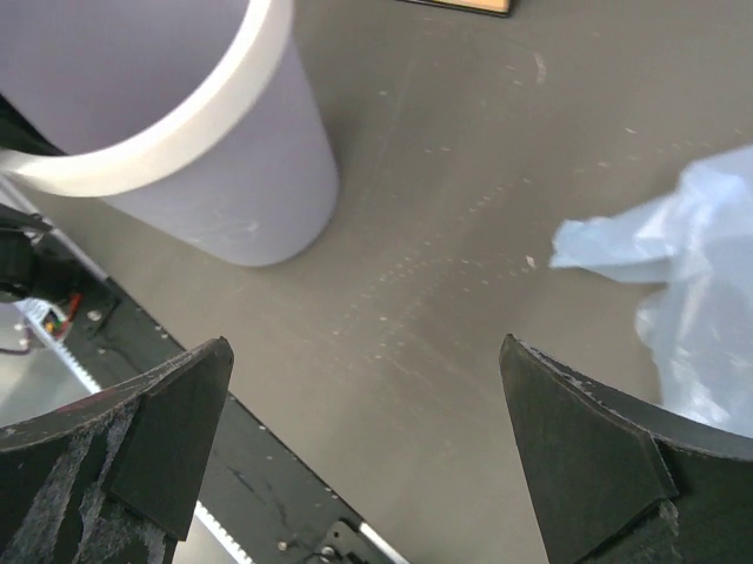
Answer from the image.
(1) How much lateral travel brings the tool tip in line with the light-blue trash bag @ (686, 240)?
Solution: right: 24.3 cm
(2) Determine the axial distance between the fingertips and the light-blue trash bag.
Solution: 17.2 cm
